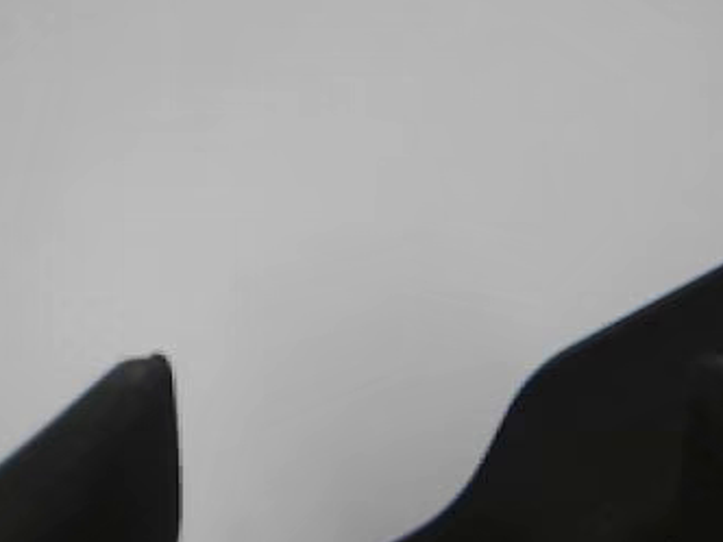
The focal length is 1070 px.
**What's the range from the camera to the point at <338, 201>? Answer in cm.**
34.7 centimeters, roughly.

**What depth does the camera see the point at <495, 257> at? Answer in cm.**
Looks like 34.0 centimeters.

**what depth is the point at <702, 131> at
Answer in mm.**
Roughly 353 millimeters from the viewpoint.

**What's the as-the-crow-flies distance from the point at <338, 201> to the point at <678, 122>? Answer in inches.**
4.6 inches or so.

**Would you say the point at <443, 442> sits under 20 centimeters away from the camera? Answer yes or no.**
no

